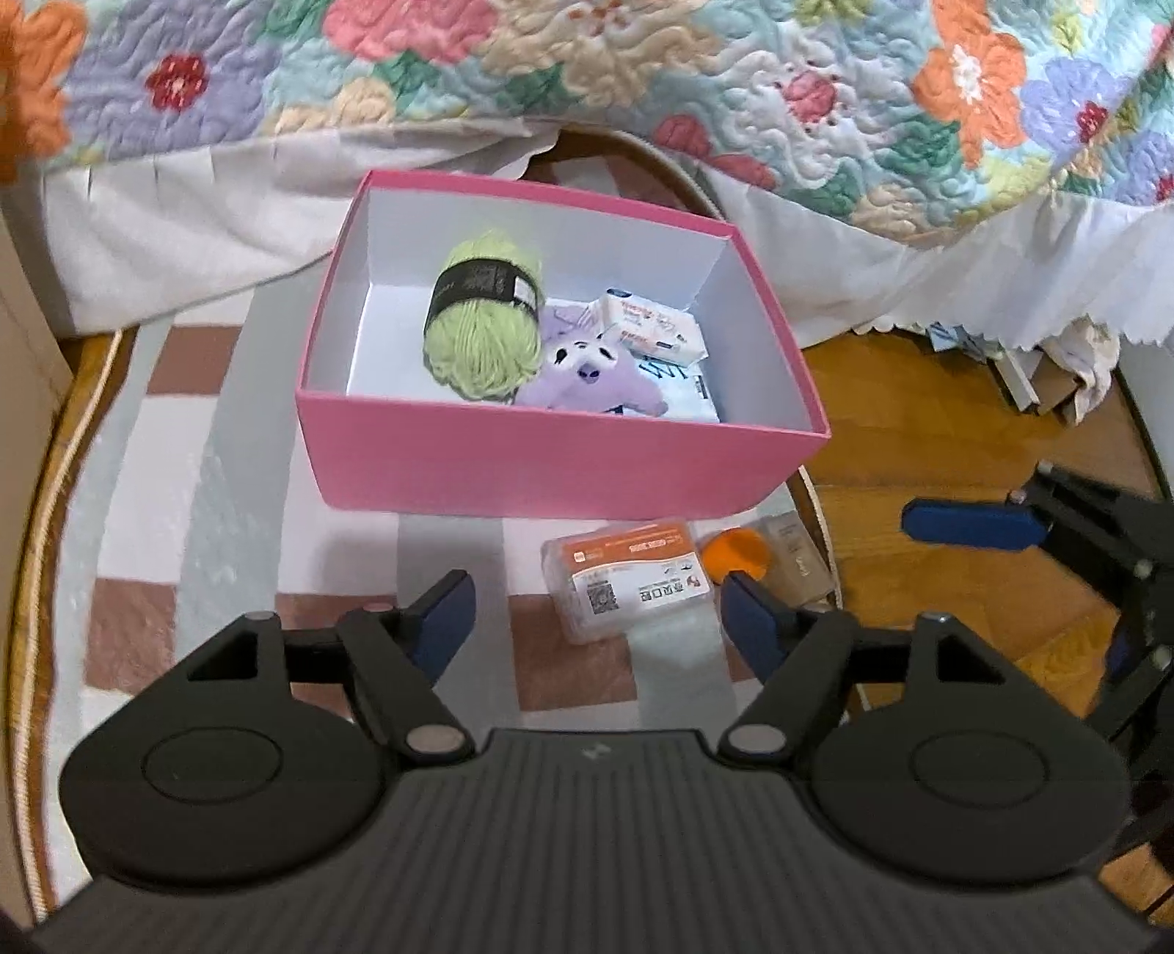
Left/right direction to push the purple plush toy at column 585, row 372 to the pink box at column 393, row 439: left.
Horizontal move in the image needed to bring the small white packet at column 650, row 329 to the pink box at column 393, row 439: left.
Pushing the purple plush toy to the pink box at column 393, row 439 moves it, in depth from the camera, closer
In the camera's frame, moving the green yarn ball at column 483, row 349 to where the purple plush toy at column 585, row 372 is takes 6.2 centimetres to the right, 1.0 centimetres down and 3.4 centimetres forward.
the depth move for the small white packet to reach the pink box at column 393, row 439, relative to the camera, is closer
